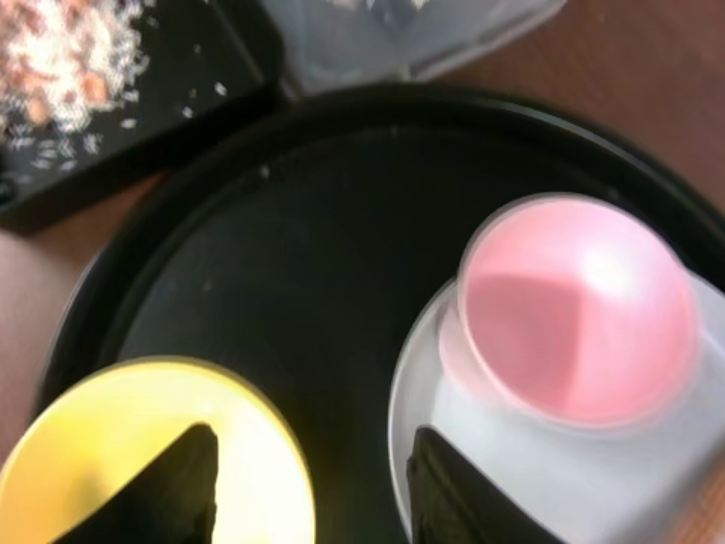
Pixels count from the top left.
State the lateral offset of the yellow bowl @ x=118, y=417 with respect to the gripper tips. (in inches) 3.4 to the left
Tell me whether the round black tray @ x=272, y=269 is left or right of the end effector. left
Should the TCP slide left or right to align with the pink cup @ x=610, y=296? right
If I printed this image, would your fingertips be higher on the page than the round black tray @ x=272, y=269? no
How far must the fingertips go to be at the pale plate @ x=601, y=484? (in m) 0.214
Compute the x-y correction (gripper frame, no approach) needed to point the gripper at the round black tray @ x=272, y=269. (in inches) 0.9 to the left, then 1.6 down
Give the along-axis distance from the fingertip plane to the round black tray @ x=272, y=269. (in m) 0.175
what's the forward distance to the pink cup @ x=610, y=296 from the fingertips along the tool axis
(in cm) 8.4
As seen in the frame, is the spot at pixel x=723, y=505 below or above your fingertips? below
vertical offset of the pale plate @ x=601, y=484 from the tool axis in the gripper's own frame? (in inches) 4.8 down
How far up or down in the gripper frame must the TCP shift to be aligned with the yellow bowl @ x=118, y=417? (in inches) 3.1 down
